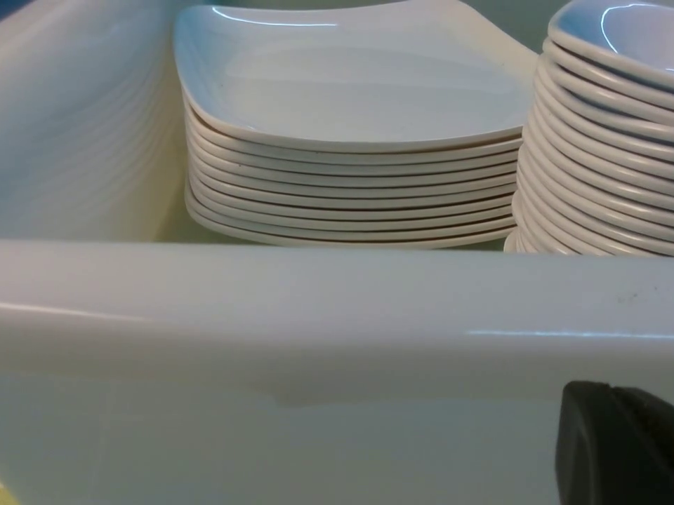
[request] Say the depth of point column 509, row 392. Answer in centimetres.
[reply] It's 11.7 cm away.
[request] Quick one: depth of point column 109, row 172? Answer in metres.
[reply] Somewhere near 0.312 m.
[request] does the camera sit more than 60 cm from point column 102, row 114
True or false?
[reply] False.
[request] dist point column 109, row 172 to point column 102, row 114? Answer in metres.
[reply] Around 0.027 m, point to point.
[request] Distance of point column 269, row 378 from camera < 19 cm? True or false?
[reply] True.
